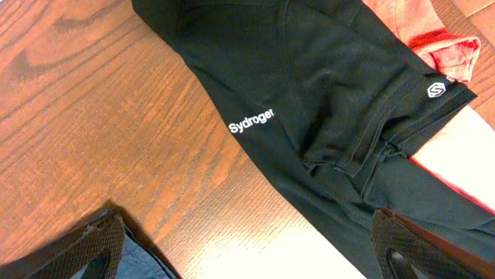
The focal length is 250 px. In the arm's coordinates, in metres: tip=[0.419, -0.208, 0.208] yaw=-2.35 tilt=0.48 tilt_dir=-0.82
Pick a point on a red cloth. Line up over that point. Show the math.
Red cloth: pixel (452, 50)
Going straight down, the gripper lands at: (241, 175)
Gap right in the picture ≈ 0.243 m
Gap up in the picture ≈ 0.148 m
Picture right, in the arm's axes = (cos(yaw), sin(yaw)) = (cos(-2.35), sin(-2.35)) = (-0.703, -0.711)
Picture up, in the arm's axes = (-sin(yaw), cos(yaw)) = (0.711, -0.703)
Move = gap right * picture right + gap up * picture up = 0.243 * (-0.703, -0.711) + 0.148 * (0.711, -0.703) = (-0.066, -0.277) m
Target = tip + move = (0.419, -0.208) + (-0.066, -0.277) = (0.353, -0.485) m
Distance to move = sqrt((-0.066)^2 + (-0.277)^2) = 0.285 m
Lined up already (within 0.02 m)? 0.285 >= 0.02, so no
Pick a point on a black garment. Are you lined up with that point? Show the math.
Black garment: pixel (332, 116)
Going straight down, the gripper lands at: (241, 175)
Gap right in the picture ≈ 0.104 m
Gap up in the picture ≈ 0.071 m
Picture right, in the arm's axes = (cos(yaw), sin(yaw)) = (cos(-2.35), sin(-2.35)) = (-0.703, -0.711)
Picture up, in the arm's axes = (-sin(yaw), cos(yaw)) = (0.711, -0.703)
Move = gap right * picture right + gap up * picture up = 0.104 * (-0.703, -0.711) + 0.071 * (0.711, -0.703) = (-0.023, -0.124) m
Target = tip + move = (0.419, -0.208) + (-0.023, -0.124) = (0.396, -0.332) m
Distance to move = sqrt((-0.023)^2 + (-0.124)^2) = 0.126 m
Lined up (within 0.02 m)? 0.126 >= 0.02, so no
